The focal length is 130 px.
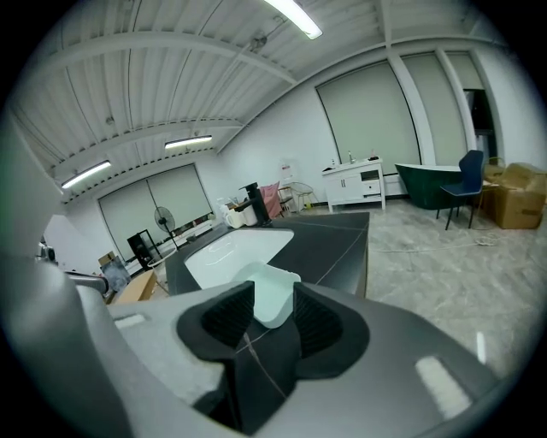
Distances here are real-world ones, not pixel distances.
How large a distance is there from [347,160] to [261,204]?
267.1 centimetres

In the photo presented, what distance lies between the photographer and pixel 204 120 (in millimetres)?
2426

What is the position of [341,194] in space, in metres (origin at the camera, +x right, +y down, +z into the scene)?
(1.201, -0.451, 2.175)

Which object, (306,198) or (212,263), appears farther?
(306,198)

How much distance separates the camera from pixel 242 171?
4.26 metres

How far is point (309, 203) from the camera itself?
121.78 inches

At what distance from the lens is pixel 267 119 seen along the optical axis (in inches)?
113.24

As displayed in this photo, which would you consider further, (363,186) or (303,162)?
(303,162)

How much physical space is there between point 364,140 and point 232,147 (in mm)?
3997

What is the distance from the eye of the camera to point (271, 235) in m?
0.43

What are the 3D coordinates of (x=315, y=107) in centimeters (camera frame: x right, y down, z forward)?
(84.9, -235.5, 214.3)

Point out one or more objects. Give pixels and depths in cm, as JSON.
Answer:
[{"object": "dish", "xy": [267, 293], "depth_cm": 18.9}]

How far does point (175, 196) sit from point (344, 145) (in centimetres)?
507.4

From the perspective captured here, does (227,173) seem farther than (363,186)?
Yes

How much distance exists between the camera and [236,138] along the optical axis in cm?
378.6

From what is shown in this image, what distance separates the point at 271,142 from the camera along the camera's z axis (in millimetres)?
3123

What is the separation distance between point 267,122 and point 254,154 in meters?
1.00

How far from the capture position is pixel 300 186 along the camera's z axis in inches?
120.67
